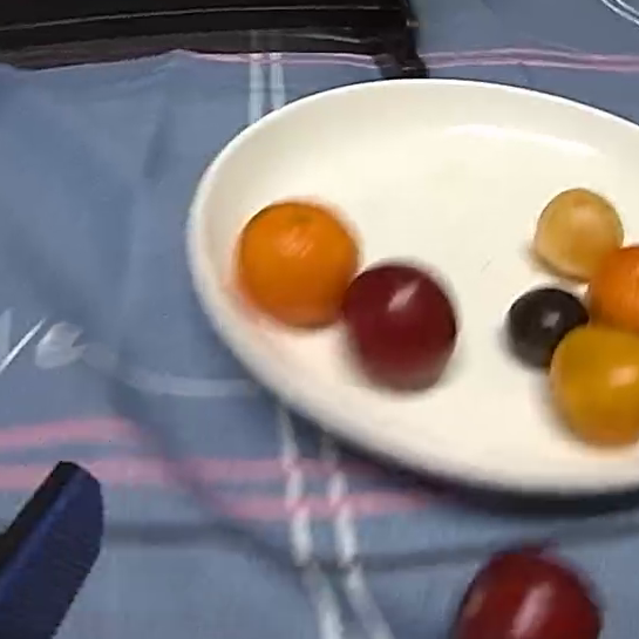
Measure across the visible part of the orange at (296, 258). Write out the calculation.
Actual span ≈ 4.2 cm
Opposite edges: (271, 317), (319, 206)
Span in the image = √((319 - 271)² + (317 - 206)²) = 121 px
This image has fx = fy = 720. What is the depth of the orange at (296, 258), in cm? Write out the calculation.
Distance from the camera = focal length · actual span / span in the image = 720 · 4.2 / 121 = 25.0 cm
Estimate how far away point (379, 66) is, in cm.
46.5
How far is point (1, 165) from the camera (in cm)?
33.3
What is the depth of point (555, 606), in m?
0.16
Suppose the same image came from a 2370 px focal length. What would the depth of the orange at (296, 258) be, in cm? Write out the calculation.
Distance from the camera = focal length · actual span / span in the image = 2370 · 4.2 / 121 = 82.3 cm
